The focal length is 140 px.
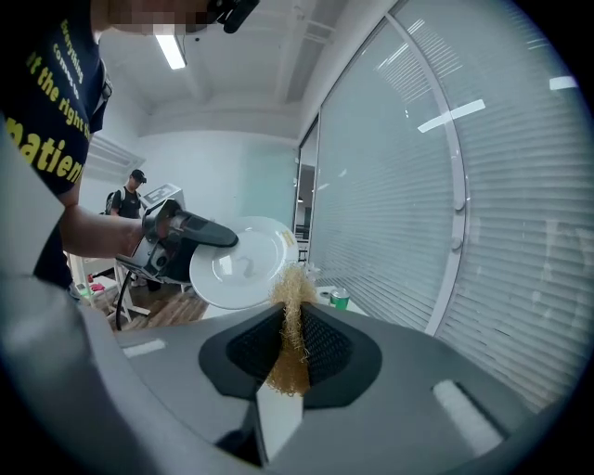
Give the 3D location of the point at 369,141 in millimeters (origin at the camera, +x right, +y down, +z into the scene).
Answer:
(372, -462, 581)

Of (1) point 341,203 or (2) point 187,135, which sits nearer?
(1) point 341,203

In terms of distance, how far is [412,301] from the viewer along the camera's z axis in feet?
1.164

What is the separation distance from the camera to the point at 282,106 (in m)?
2.029

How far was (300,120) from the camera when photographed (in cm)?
205.8

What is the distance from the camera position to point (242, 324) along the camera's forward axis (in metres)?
0.068

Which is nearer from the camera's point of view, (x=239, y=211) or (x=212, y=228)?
(x=212, y=228)

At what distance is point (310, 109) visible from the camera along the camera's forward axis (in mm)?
1485

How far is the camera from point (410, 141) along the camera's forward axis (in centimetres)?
36.9

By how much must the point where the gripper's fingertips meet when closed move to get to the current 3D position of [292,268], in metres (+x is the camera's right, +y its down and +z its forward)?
(0.004, -0.023, 0.009)

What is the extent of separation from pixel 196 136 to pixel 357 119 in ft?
8.053

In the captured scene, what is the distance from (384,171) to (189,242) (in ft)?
2.265

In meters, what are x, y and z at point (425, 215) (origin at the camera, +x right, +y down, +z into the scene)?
(0.406, -0.055, 0.344)

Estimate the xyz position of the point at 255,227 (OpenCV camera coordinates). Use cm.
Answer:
(-6.5, -0.9, 22.0)

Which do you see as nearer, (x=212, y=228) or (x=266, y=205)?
(x=212, y=228)

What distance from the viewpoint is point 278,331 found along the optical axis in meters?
0.093

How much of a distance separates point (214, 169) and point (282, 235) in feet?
7.513

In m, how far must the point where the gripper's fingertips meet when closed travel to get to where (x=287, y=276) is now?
0.019

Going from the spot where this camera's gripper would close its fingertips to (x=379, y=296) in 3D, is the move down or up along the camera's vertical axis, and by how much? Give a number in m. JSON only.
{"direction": "down", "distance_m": 0.210}

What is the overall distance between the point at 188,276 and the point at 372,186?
71.8 centimetres

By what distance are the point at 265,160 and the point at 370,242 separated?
6.666 feet

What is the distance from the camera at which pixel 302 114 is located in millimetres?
1940

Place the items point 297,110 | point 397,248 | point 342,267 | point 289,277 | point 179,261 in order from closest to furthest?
point 289,277
point 179,261
point 397,248
point 342,267
point 297,110

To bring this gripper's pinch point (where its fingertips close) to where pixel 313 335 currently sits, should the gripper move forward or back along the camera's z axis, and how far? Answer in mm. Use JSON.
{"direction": "back", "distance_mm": 24}

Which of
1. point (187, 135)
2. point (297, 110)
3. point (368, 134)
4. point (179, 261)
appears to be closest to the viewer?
point (179, 261)

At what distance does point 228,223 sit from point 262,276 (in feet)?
0.370

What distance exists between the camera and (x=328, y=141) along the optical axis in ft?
3.416
